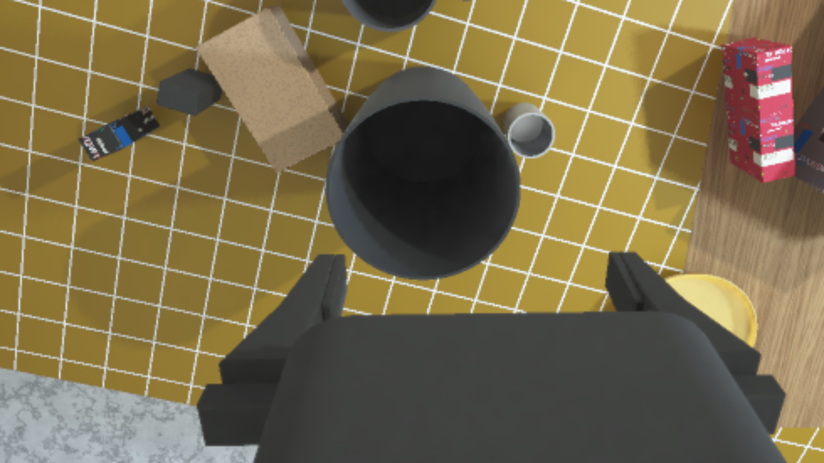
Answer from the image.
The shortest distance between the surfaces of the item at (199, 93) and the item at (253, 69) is 0.6 cm.
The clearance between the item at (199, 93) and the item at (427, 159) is 11.9 cm.
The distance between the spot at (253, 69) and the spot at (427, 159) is 16.8 cm.
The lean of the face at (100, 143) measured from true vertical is 89 deg.
